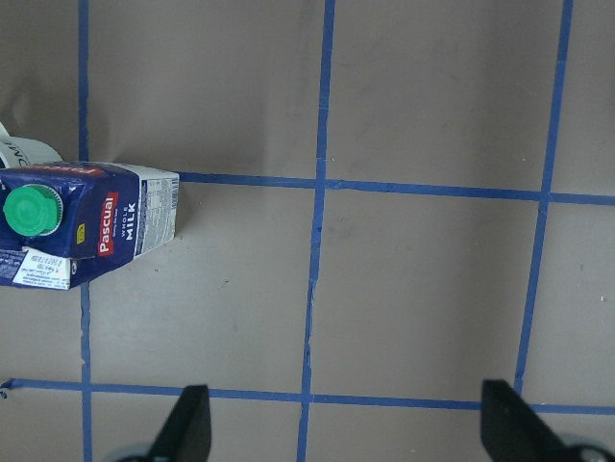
Euclidean distance to the green cap from fingertips: 22.3 cm
